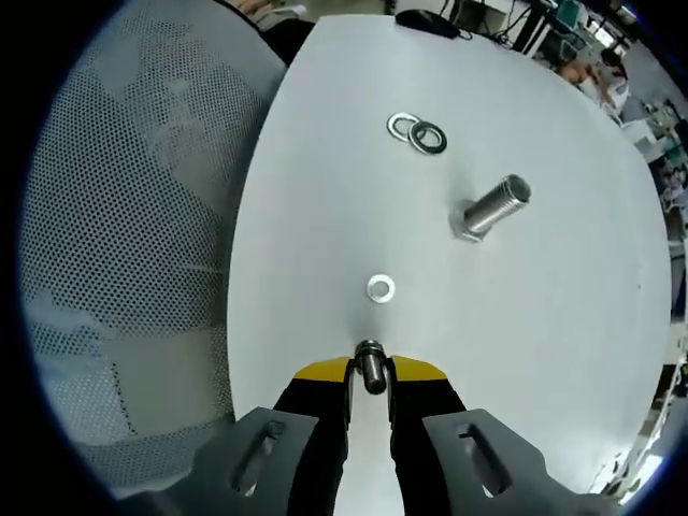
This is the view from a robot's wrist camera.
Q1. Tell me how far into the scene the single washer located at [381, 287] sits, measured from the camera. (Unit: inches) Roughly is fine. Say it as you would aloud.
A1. Six inches.

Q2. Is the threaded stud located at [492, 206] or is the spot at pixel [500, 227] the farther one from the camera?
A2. The spot at pixel [500, 227].

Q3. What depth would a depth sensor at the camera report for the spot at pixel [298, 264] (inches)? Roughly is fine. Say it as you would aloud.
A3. Six inches.

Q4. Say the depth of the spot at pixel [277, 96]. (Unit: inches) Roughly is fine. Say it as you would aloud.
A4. Eight inches.

